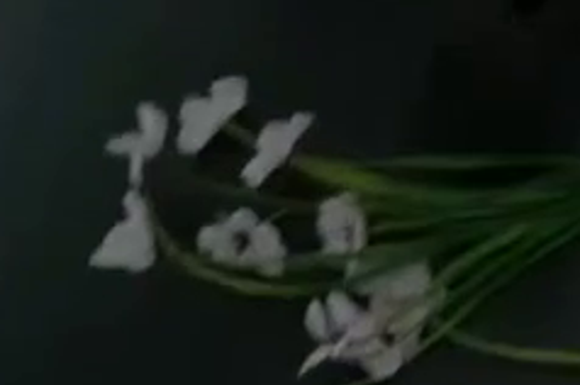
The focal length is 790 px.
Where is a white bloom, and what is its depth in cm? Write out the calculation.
Location: (205, 113)
Edge pixels: (177, 140), (240, 77)
Size in the image = √((240 − 177)² + (140 − 77)²) = 89 px
Actual size ≈ 4.2 cm
Depth = focal length × actual size / size in the image = 790 × 4.2 / 89 = 37.3 cm
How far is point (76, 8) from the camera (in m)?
0.382
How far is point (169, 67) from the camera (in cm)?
37.1
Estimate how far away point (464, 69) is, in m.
0.365
